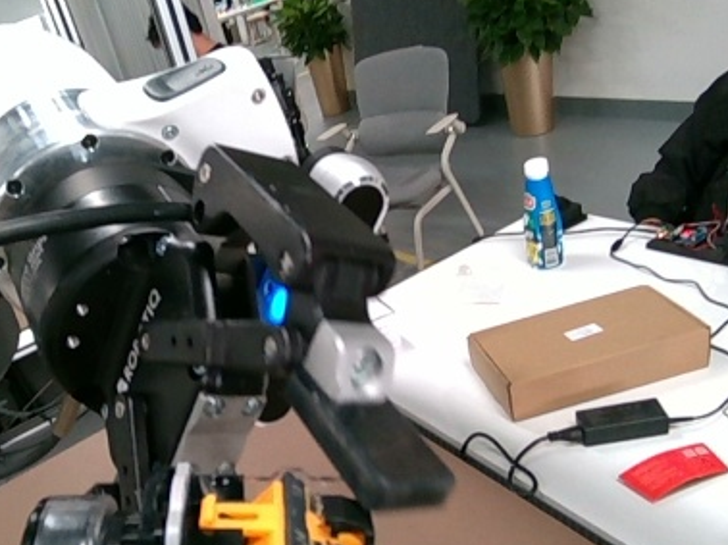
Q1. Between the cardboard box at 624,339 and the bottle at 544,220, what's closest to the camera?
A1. Of the cardboard box at 624,339 and the bottle at 544,220, the lower depth value goes to the cardboard box.

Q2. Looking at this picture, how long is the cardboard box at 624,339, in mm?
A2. The physical length of the cardboard box at 624,339 comes to roughly 305 mm.

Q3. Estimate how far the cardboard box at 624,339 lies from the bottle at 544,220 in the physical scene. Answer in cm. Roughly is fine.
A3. Measured point to point, the bottle at 544,220 and the cardboard box at 624,339 are 40 cm apart.

